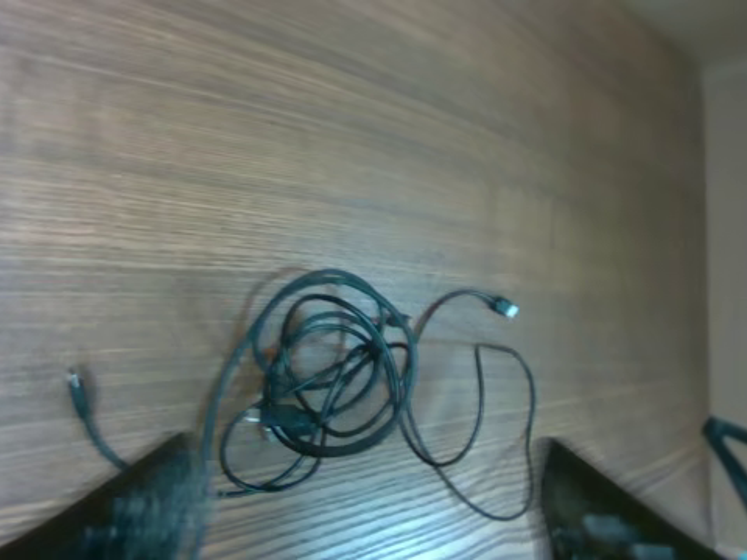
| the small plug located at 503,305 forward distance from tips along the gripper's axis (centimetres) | 34.9 |
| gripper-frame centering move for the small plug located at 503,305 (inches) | right 4.9, then down 6.2 |
